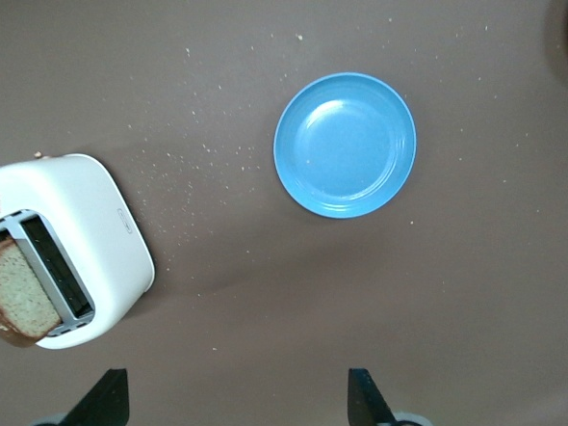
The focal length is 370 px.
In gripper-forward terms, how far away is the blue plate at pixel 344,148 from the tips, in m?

0.385 m

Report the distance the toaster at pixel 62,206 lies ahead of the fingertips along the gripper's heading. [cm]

25.3 cm

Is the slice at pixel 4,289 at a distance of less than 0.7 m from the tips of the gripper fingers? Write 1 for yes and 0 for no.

1

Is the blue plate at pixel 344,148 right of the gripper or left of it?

right

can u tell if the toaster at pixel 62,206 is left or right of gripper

left

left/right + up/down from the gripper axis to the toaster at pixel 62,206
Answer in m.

0.213 m left, 0.072 m up

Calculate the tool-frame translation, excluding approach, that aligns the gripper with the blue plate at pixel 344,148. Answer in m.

0.125 m right, 0.153 m up

